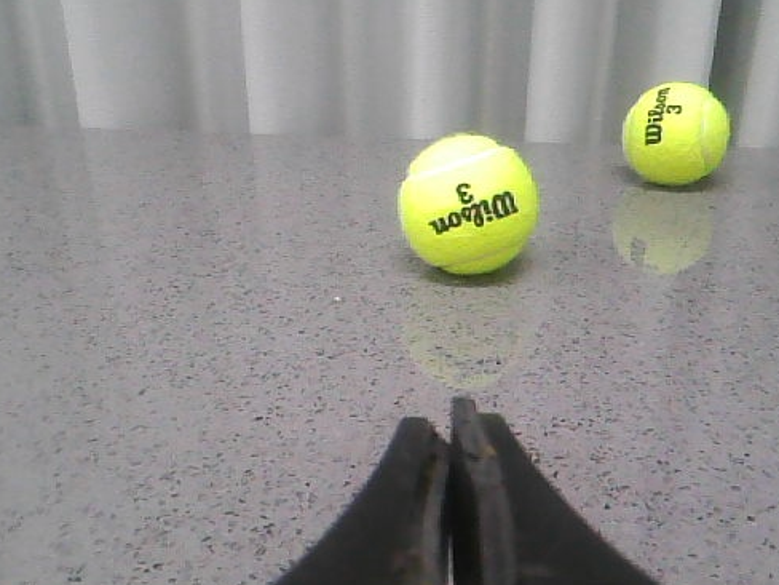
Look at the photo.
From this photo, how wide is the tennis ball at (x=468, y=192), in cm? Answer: Around 6.4 centimeters, I'd say.
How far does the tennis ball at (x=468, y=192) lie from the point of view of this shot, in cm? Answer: Depth: 35.9 centimeters.
